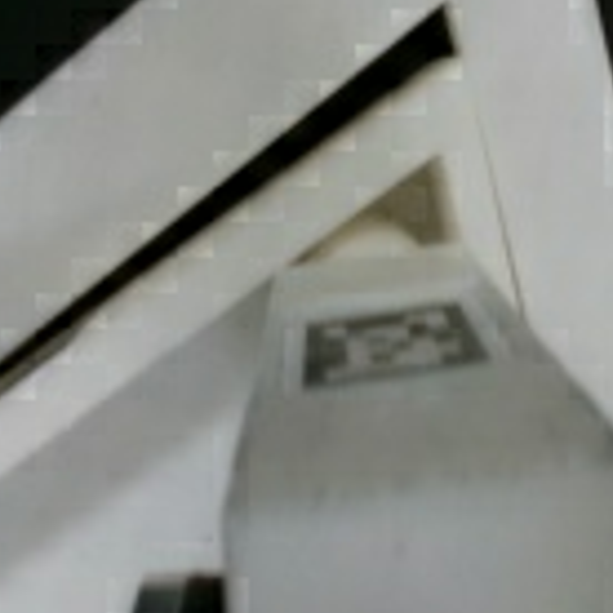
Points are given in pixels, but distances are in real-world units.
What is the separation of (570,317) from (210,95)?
0.062m

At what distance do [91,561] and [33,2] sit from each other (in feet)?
0.217

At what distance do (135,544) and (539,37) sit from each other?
0.101 meters

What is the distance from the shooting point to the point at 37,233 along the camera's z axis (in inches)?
4.74

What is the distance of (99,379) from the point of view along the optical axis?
12.1 centimetres

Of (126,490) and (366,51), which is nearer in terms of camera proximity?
(366,51)

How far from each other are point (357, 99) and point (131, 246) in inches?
1.59

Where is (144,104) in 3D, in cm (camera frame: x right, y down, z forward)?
(-2.6, -1.8, 11.5)

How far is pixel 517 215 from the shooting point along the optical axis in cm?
11.0

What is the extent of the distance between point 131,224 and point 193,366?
32 mm

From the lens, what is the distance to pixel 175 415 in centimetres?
14.8

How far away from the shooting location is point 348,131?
0.111 m

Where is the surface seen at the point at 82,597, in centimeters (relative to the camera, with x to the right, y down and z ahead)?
(-4.8, 3.5, 15.7)

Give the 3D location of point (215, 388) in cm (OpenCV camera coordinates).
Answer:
(-1.9, 0.9, 14.6)

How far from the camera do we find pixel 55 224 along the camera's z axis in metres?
0.120

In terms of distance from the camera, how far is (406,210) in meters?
0.121

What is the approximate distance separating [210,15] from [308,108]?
0.057ft

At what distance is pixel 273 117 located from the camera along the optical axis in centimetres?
11.3

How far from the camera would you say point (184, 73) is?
113 millimetres

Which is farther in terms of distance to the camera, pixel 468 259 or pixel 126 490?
pixel 126 490
